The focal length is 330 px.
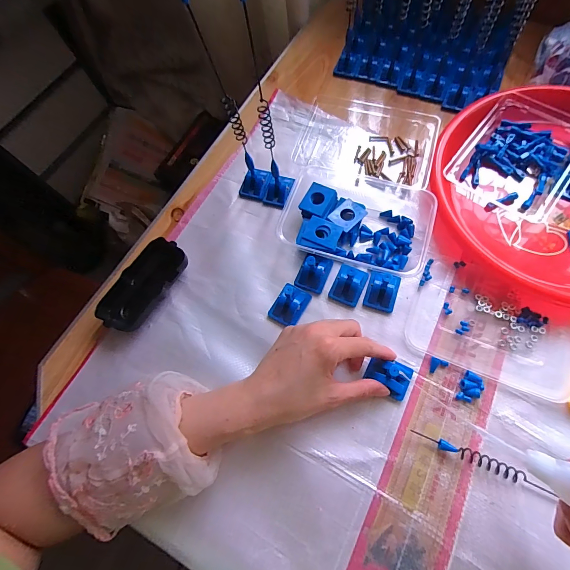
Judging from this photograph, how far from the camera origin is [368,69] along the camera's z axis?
0.49 m

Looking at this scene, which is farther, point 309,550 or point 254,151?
point 254,151

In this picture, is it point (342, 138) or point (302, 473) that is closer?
point (302, 473)

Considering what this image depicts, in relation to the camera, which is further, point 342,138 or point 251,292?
point 342,138

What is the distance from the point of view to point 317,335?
0.31m

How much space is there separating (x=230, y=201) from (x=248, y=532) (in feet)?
1.17

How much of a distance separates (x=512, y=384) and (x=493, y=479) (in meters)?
0.09

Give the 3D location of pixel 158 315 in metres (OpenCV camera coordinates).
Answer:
(-0.143, 0.033, 0.398)

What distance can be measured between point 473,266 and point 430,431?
18.6 cm

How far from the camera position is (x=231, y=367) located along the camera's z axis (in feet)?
1.18

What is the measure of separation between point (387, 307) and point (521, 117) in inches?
12.67

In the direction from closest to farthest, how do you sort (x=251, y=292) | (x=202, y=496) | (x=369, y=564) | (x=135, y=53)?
(x=369, y=564)
(x=202, y=496)
(x=251, y=292)
(x=135, y=53)

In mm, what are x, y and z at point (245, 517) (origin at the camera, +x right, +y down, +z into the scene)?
(-33, 209, 313)

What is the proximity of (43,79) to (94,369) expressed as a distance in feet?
2.94

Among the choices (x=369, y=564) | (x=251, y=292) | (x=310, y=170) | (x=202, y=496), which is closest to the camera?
(x=369, y=564)

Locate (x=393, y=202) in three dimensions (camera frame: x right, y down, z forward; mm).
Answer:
(139, -106, 413)

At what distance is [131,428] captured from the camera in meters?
0.28

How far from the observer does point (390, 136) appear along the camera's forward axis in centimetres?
45.0

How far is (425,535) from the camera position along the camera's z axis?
28.8 centimetres

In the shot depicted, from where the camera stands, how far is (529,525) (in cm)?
28.1

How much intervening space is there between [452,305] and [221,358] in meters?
0.26

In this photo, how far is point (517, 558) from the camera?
27.5cm

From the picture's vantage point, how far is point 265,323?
1.241ft
